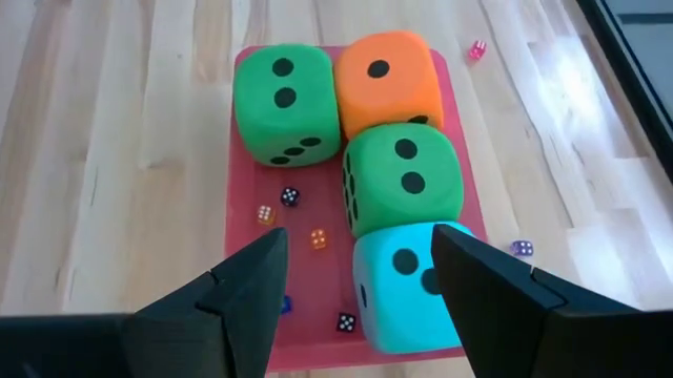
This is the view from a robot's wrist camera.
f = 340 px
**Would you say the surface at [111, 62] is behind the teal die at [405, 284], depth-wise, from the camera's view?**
Yes.

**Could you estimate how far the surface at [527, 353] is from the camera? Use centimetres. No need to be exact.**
Approx. 6 centimetres.

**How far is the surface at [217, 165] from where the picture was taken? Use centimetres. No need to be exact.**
Approx. 32 centimetres.

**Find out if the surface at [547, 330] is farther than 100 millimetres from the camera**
No.

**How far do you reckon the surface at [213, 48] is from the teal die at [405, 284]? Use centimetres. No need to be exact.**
Approx. 32 centimetres.

